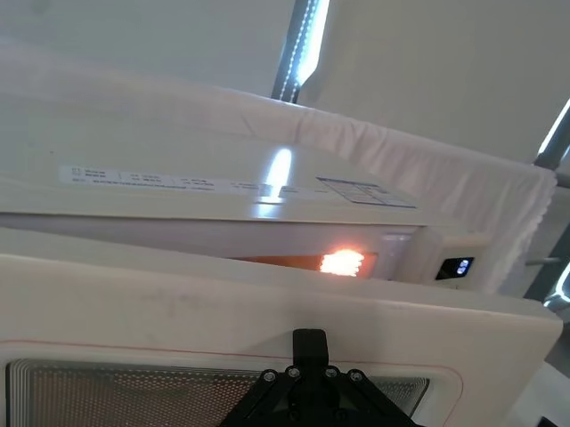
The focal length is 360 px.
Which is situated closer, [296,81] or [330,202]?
[330,202]

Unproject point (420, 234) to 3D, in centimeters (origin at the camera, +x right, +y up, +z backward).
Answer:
(11.9, -1.9, -31.7)

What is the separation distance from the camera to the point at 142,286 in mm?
156

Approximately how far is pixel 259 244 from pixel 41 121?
0.233 meters

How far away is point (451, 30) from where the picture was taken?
2.922ft

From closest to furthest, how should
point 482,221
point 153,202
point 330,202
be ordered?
point 153,202, point 330,202, point 482,221

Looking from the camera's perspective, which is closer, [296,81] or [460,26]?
[296,81]

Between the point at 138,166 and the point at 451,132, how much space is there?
101.6 cm

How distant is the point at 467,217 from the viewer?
939mm

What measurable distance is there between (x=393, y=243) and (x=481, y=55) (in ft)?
3.040

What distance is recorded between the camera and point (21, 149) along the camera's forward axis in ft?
0.747

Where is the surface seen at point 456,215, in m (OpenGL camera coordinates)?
(0.433, -0.005, -0.906)

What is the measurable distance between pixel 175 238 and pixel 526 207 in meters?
1.197

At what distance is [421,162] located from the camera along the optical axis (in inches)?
29.66

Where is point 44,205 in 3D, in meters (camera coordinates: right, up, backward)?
(-0.117, 0.004, -0.169)

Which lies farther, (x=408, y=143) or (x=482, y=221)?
(x=482, y=221)

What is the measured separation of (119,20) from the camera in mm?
575

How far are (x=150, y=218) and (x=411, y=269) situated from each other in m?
0.232

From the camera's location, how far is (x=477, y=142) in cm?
112.8

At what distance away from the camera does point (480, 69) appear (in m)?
0.992

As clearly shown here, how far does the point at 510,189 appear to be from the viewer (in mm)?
993

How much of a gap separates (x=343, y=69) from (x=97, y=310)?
778 millimetres

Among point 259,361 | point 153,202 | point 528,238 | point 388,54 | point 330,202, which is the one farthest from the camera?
point 528,238
